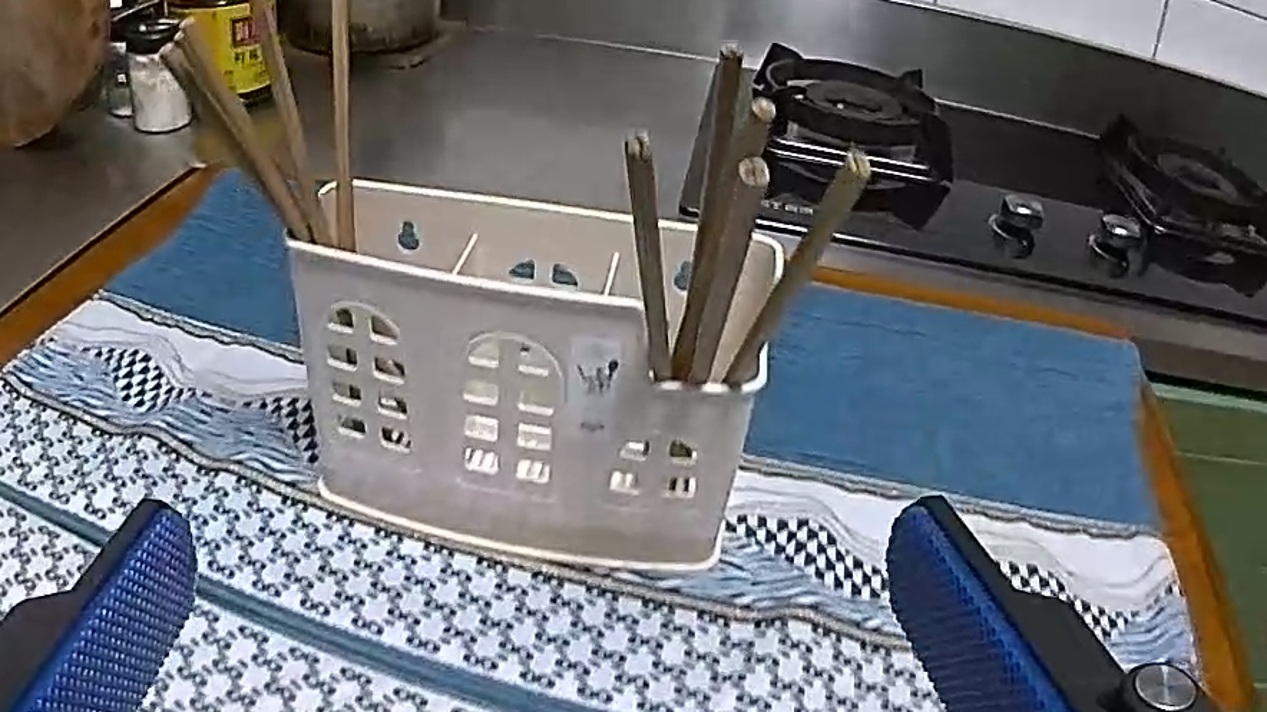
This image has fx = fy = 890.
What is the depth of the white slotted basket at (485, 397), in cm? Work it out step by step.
True span ≈ 18.5 cm
Edge pixels: (303, 345), (751, 409)
Span in the image = √((751 − 303)² + (409 − 345)²) = 453 px
Depth = focal length × true span ÷ span in the image = 890 × 18.5 ÷ 453 = 36.3 cm
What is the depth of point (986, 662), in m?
0.081
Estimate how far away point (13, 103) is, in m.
0.764
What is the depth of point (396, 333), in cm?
34.2
